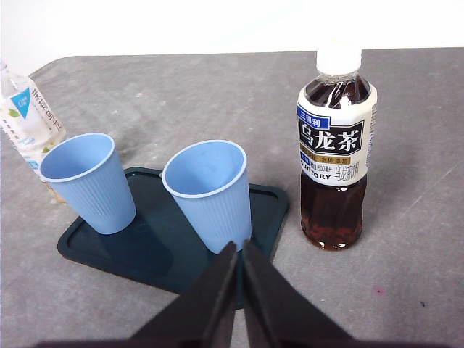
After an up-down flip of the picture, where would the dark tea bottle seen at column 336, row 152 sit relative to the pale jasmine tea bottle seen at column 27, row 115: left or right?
right
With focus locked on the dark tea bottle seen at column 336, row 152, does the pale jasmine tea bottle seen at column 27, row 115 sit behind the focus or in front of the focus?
behind the focus
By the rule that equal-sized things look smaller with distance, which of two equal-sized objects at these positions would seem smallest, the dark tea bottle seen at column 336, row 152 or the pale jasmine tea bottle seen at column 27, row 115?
the pale jasmine tea bottle
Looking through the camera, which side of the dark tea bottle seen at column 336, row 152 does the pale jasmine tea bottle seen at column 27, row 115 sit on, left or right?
left
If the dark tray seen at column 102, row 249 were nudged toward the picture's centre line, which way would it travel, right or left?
right
